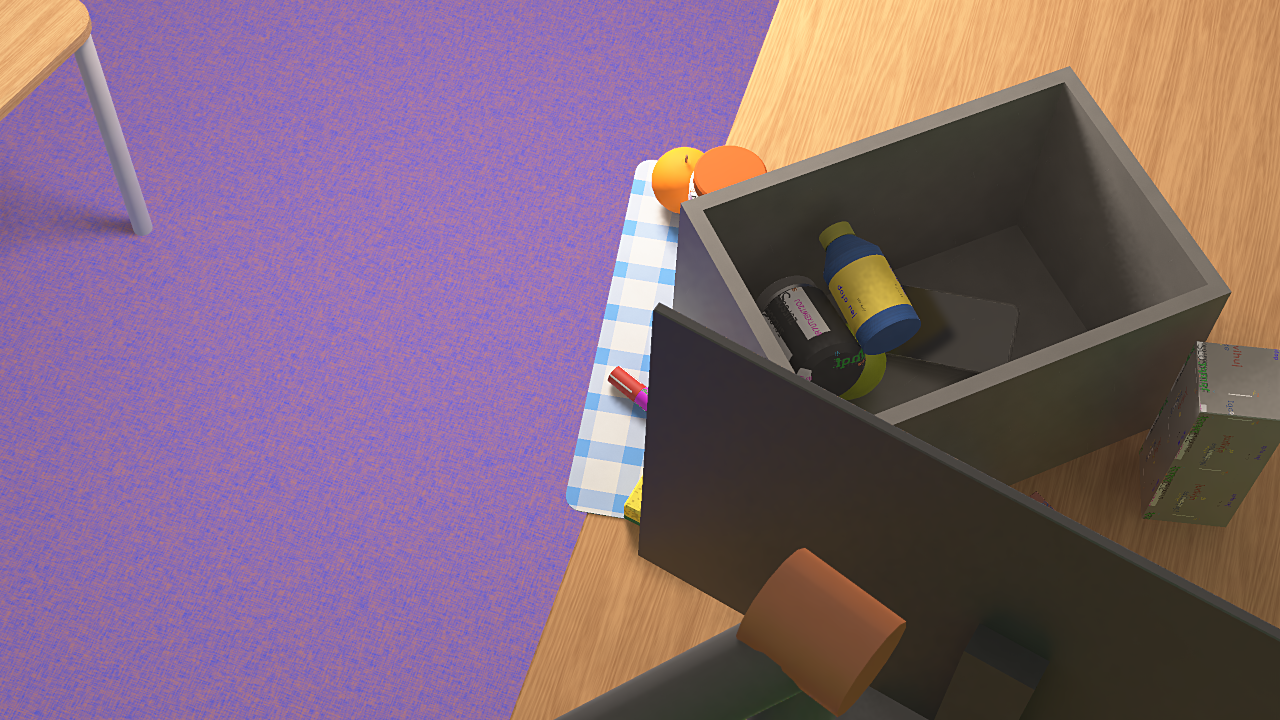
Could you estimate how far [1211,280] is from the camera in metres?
1.61

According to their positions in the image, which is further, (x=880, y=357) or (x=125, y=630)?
(x=125, y=630)

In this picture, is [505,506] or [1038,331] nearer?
[1038,331]

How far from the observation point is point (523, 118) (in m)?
2.99

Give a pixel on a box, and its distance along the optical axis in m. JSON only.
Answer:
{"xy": [1211, 435], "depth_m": 1.609}

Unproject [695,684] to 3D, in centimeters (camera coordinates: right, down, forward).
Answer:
(3.0, 17.8, 107.1)

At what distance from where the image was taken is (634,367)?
71.27 inches

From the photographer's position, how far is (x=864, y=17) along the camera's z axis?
80.36 inches

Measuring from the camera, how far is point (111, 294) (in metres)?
2.80

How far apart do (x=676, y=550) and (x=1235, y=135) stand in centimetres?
79.4

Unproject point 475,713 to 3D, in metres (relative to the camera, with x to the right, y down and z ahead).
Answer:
(-0.210, 0.451, 2.490)

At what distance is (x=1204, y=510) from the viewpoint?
1.72 m

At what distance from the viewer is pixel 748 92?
78.15 inches

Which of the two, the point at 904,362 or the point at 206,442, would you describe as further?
the point at 206,442

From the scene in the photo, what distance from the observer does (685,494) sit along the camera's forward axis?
149.0 centimetres

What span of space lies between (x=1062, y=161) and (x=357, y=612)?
1203mm

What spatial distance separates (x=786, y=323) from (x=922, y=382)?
0.594ft

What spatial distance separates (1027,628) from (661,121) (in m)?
1.75

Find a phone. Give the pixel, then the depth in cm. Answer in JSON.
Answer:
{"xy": [959, 330], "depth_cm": 179.2}
